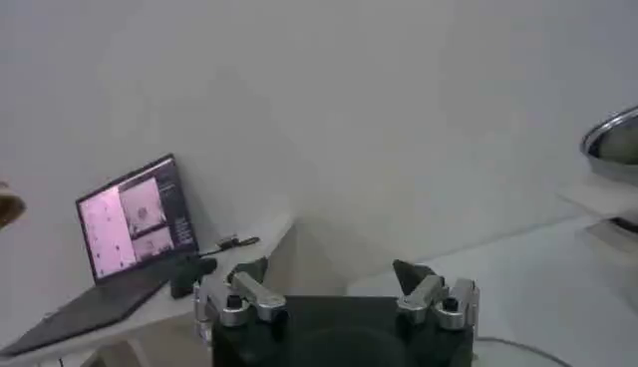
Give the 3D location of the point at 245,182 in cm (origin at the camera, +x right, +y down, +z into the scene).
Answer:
(-17.4, -0.5, 80.7)

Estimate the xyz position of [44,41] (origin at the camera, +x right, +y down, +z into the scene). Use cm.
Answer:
(-70.8, -37.0, 84.9)

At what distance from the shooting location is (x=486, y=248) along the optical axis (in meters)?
0.679

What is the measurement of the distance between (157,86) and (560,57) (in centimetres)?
85.7

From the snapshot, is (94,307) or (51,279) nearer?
(94,307)

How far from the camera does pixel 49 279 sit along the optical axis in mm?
1074

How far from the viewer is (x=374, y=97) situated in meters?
0.684

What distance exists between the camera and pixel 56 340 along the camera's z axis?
1.984 feet

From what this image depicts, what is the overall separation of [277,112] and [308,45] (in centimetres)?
15.7

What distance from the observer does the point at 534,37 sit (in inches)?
23.15

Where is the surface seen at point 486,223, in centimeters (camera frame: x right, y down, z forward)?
(36.1, 8.5, 69.5)

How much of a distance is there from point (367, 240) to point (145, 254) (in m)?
0.574

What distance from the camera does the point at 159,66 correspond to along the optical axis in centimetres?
78.6

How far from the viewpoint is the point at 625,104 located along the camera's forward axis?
58.6cm

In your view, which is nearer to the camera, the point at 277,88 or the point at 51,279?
the point at 277,88

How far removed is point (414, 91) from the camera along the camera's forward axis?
66.3 cm

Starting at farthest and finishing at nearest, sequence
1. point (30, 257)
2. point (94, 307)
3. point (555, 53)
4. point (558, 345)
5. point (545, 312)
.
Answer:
point (30, 257) > point (94, 307) > point (555, 53) > point (545, 312) > point (558, 345)

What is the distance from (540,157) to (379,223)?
348 millimetres

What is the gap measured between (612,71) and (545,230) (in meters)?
0.305

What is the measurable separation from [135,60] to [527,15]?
0.848 m

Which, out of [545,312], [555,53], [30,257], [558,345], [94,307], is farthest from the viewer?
[30,257]

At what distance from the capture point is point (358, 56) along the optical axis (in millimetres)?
670

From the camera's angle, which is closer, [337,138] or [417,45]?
[417,45]
